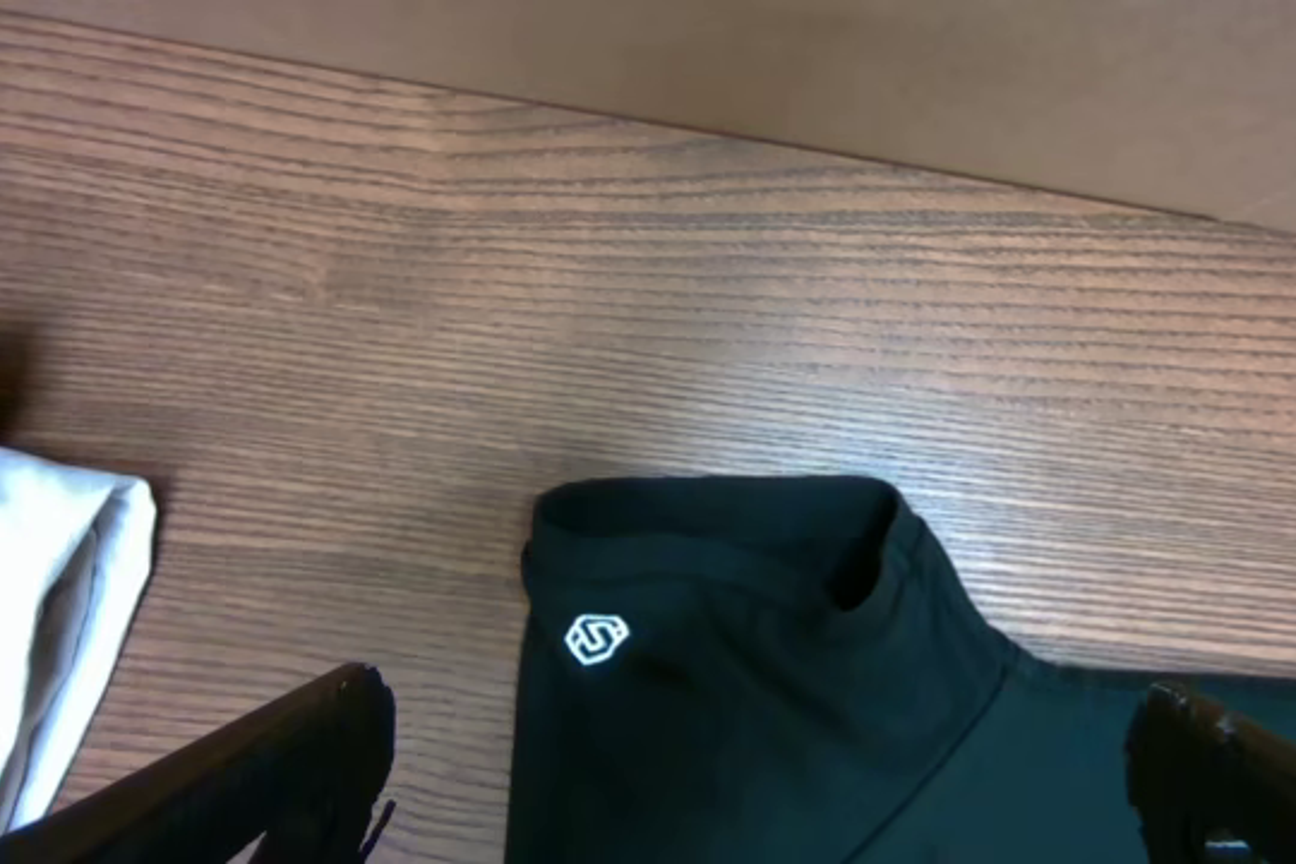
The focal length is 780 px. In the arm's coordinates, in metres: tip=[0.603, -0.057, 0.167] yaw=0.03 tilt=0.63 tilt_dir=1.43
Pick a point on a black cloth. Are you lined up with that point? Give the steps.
Black cloth: pixel (814, 721)
Spot straight below the gripper: (700, 615)
Offset right in the picture: about 0.038 m
Offset up in the picture: about -0.033 m
Picture right, in the arm's axes = (cos(yaw), sin(yaw)) = (cos(0.03), sin(0.03)) = (1.000, 0.030)
Picture up, in the arm's axes = (-sin(yaw), cos(yaw)) = (-0.030, 1.000)
Move = offset right * picture right + offset up * picture up = 0.038 * (1.000, 0.030) + (-0.033) * (-0.030, 1.000) = (0.039, -0.032) m
New position = tip + move = (0.603, -0.057) + (0.039, -0.032) = (0.642, -0.089) m
Distance to move = sqrt(0.039^2 + (-0.032)^2) = 0.050 m
Lined up (within 0.02 m)? 0.050 >= 0.02, so no
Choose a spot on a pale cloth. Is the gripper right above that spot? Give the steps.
Pale cloth: pixel (73, 512)
Spot straight below the gripper: (700, 615)
Offset right in the picture: about -0.175 m
Offset up in the picture: about 0.027 m
Picture right, in the arm's axes = (cos(yaw), sin(yaw)) = (cos(0.03), sin(0.03)) = (1.000, 0.030)
Picture up, in the arm's axes = (-sin(yaw), cos(yaw)) = (-0.030, 1.000)
Move = offset right * picture right + offset up * picture up = -0.175 * (1.000, 0.030) + 0.027 * (-0.030, 1.000) = (-0.176, 0.022) m
New position = tip + move = (0.603, -0.057) + (-0.176, 0.022) = (0.427, -0.035) m
Distance to move = sqrt((-0.176)^2 + 0.022^2) = 0.177 m
Lined up (within 0.02 m)? 0.177 >= 0.02, so no
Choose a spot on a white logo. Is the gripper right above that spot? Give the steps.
White logo: pixel (596, 634)
Spot straight below the gripper: (700, 615)
Offset right in the picture: about -0.033 m
Offset up in the picture: about -0.007 m
Picture right, in the arm's axes = (cos(yaw), sin(yaw)) = (cos(0.03), sin(0.03)) = (1.000, 0.030)
Picture up, in the arm's axes = (-sin(yaw), cos(yaw)) = (-0.030, 1.000)
Move = offset right * picture right + offset up * picture up = -0.033 * (1.000, 0.030) + (-0.007) * (-0.030, 1.000) = (-0.033, -0.008) m
New position = tip + move = (0.603, -0.057) + (-0.033, -0.008) = (0.570, -0.065) m
Distance to move = sqrt((-0.033)^2 + (-0.008)^2) = 0.034 m
Lined up (within 0.02 m)? 0.034 >= 0.02, so no
